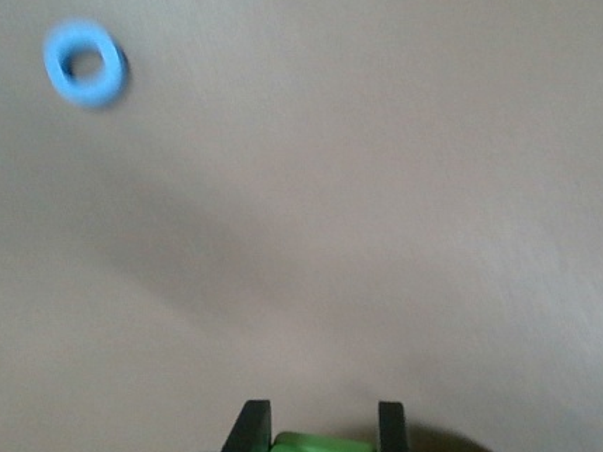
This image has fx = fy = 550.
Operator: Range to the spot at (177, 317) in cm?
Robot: about 26.6 centimetres
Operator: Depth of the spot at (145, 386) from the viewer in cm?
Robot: about 27.0 centimetres
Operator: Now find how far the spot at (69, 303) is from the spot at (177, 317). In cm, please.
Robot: about 5.1 centimetres
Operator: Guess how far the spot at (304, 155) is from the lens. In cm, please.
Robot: about 25.5 centimetres
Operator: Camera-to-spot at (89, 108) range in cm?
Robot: about 26.3 centimetres
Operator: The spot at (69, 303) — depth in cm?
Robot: about 26.8 centimetres
